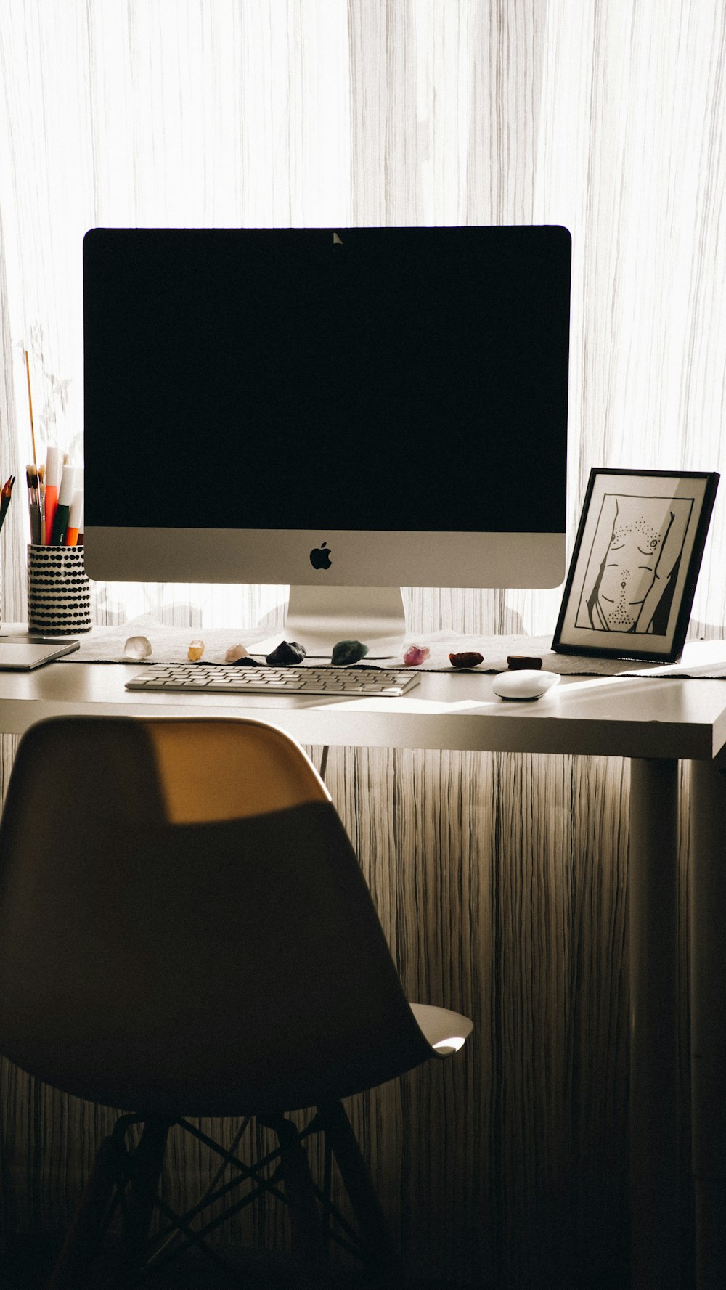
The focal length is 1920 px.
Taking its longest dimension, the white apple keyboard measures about 0.4 meters.
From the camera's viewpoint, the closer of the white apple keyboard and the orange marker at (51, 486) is the white apple keyboard.
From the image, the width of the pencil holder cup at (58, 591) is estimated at 0.1 meters.
